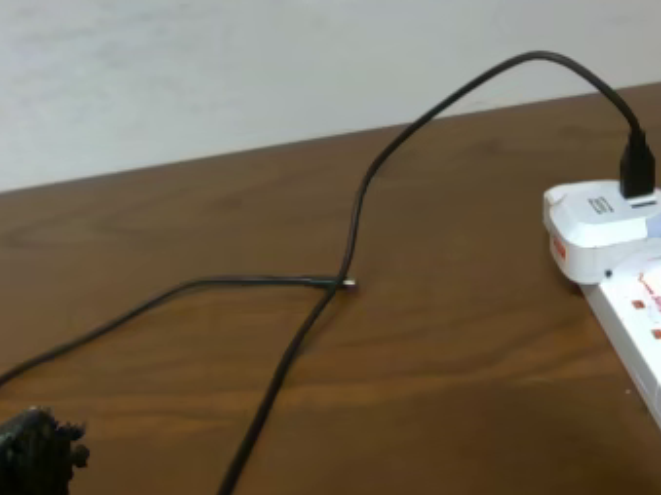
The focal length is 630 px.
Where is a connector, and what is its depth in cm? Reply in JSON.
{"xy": [636, 182], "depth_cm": 33.0}
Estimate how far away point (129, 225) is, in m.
0.529
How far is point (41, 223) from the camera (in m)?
0.561
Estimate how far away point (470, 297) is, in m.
0.380
